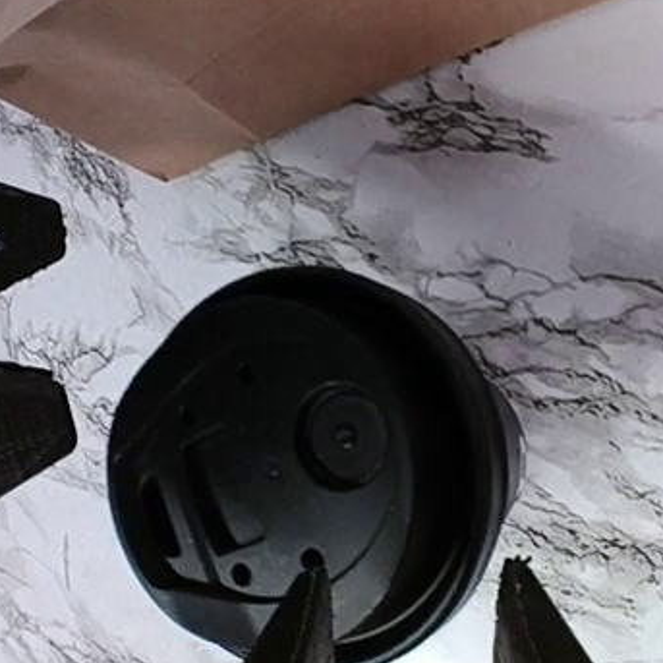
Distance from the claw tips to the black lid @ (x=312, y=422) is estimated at 1.5 inches.
